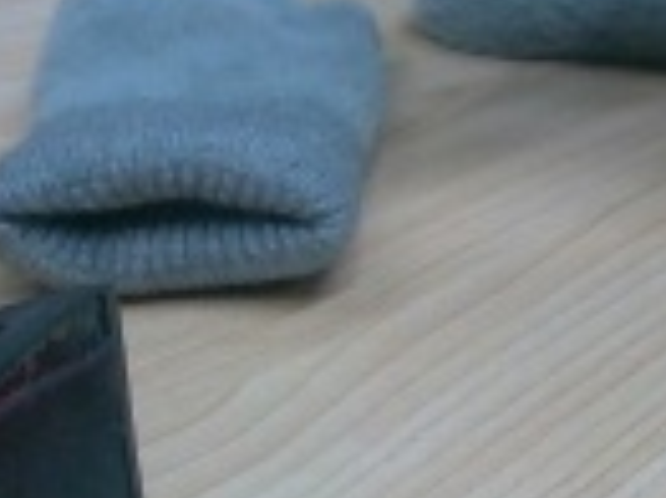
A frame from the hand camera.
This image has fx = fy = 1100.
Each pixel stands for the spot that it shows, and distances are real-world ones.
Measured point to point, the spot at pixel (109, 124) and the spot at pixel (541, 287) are 0.106 m apart.
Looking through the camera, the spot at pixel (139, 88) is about 0.302 m away.
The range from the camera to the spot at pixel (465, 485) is 0.199 m.
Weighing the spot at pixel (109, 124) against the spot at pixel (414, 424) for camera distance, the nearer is the spot at pixel (414, 424).
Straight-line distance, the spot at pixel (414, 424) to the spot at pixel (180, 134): 0.085 m.
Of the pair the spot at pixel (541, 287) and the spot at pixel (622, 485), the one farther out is the spot at pixel (541, 287).
